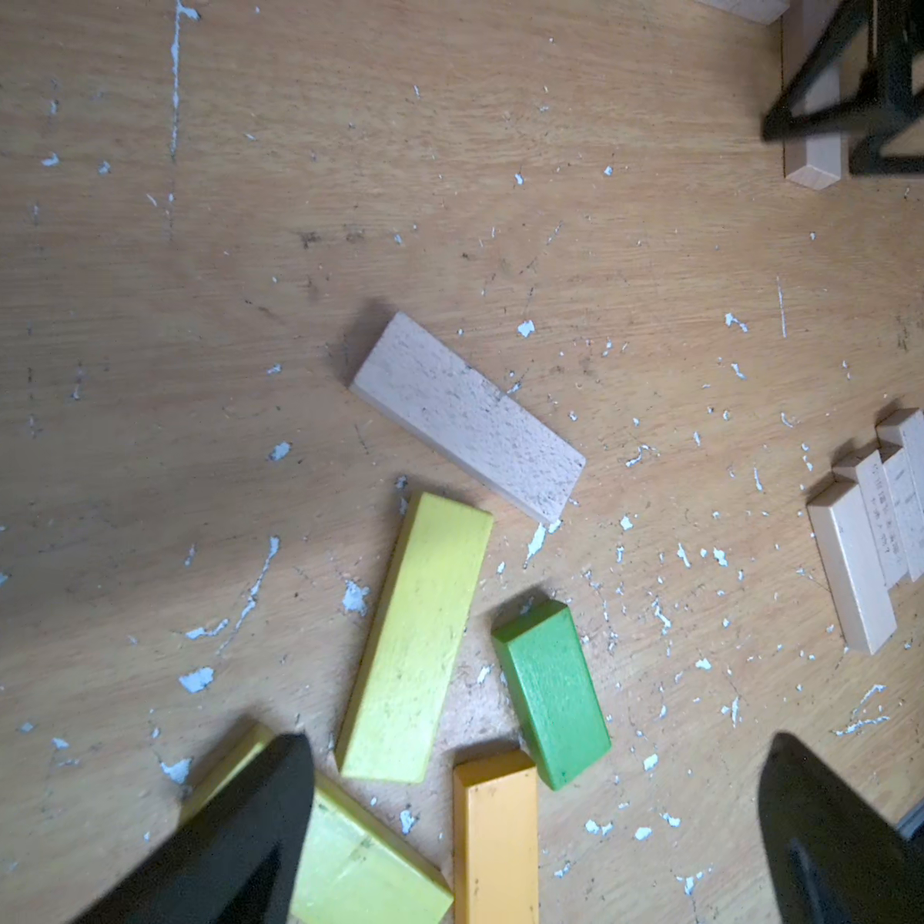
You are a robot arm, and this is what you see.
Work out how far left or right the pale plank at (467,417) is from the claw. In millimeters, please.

Left 19 mm

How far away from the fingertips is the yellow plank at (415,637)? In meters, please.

Approximately 0.089 m

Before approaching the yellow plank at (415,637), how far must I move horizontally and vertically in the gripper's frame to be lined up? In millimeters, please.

Left 36 mm, down 40 mm

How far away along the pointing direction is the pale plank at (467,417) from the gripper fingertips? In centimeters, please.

Approximately 11.2 cm

